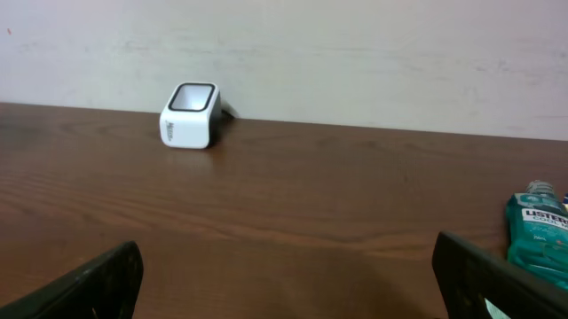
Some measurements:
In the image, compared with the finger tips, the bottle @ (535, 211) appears higher.
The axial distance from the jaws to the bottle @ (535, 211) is 0.206m.
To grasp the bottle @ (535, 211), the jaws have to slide right.
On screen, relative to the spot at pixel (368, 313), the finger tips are higher.
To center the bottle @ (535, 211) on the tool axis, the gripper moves 0.293m to the right and 0.122m down.
